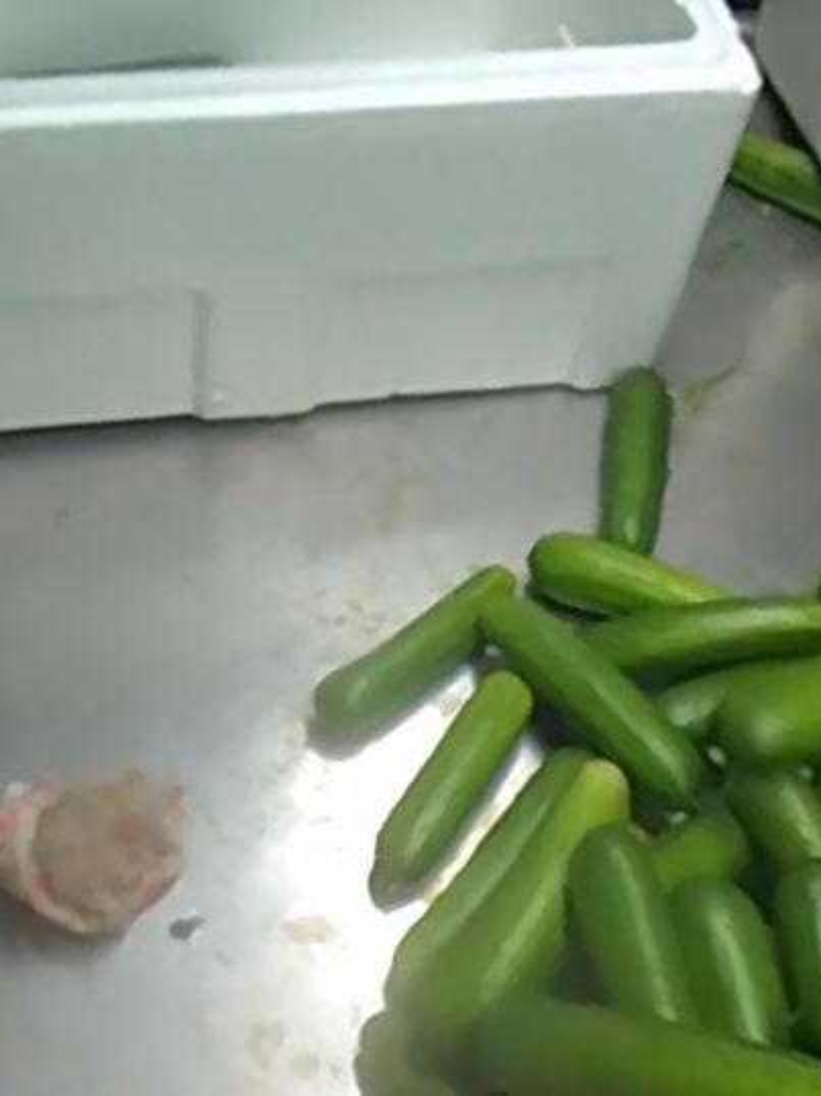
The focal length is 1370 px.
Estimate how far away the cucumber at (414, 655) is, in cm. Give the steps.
Edge pixels: (312, 731), (517, 588)
Real span: about 11.7 cm
Span in pixels = sqrt((517 - 312)^2 + (731 - 588)^2) = 250 px
Distance from the camera = focal length * real span / span in pixels = 1370 * 11.7 / 250 = 64.1 cm
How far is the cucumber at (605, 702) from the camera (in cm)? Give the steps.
Edge pixels: (488, 602), (700, 790)
Real span: about 12.6 cm
Span in pixels = sqrt((700 - 488)^2 + (790 - 602)^2) = 283 px
Distance from the camera = focal length * real span / span in pixels = 1370 * 12.6 / 283 = 61.0 cm
